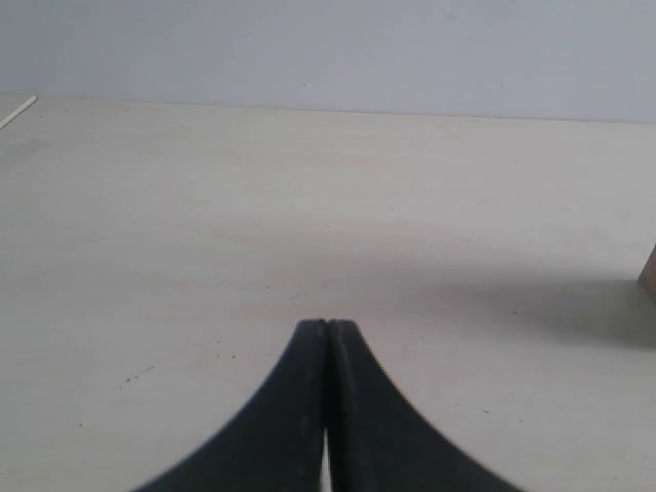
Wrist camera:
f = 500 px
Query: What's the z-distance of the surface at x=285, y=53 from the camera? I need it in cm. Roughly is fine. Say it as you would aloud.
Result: Sixty-one centimetres.
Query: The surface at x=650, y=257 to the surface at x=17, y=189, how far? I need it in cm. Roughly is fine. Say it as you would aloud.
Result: Fifty-five centimetres.
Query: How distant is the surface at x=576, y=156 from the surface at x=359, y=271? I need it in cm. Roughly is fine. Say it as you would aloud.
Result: Thirty-four centimetres.
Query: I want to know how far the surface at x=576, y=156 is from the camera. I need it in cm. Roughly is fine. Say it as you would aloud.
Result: Fifty-nine centimetres.
